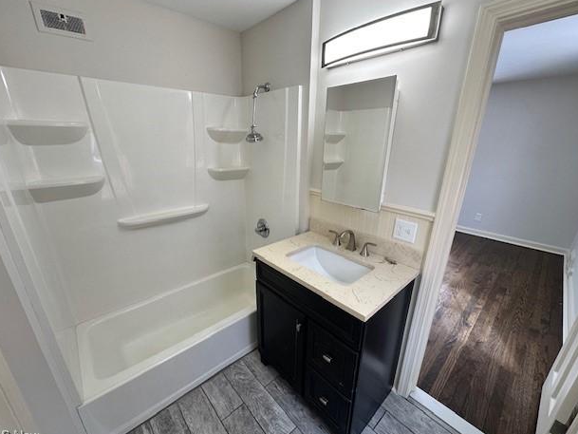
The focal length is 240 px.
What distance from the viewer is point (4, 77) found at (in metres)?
1.17

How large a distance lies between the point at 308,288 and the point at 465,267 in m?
2.81

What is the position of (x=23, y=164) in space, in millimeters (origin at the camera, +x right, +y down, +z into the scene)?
(-1422, -277, 1259)

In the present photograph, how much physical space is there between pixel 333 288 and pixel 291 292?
0.27 metres

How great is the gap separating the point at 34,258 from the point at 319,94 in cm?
176

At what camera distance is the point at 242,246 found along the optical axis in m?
2.43

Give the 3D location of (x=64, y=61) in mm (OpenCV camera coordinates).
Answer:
(-1285, -886, 1359)

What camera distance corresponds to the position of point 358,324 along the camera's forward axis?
3.30 feet

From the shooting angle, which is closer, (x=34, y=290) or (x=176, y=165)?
(x=34, y=290)

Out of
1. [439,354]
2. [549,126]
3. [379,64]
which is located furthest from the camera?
[549,126]

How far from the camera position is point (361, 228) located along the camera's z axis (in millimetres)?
1522

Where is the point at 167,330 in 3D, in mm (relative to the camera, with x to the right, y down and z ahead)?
(-994, 925, 1928)

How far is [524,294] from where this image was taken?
2490 mm

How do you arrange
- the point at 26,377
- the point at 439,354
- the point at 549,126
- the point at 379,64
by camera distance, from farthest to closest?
the point at 549,126 → the point at 439,354 → the point at 379,64 → the point at 26,377

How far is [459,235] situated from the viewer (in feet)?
13.3

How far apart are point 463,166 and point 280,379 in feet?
5.35

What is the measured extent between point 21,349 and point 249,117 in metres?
1.85

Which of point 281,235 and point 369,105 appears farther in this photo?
point 281,235

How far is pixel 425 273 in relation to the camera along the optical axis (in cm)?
127

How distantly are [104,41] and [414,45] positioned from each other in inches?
69.0

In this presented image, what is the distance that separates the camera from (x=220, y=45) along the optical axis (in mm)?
1914

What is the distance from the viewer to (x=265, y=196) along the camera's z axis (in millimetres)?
2038

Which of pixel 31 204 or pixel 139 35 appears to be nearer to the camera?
pixel 31 204
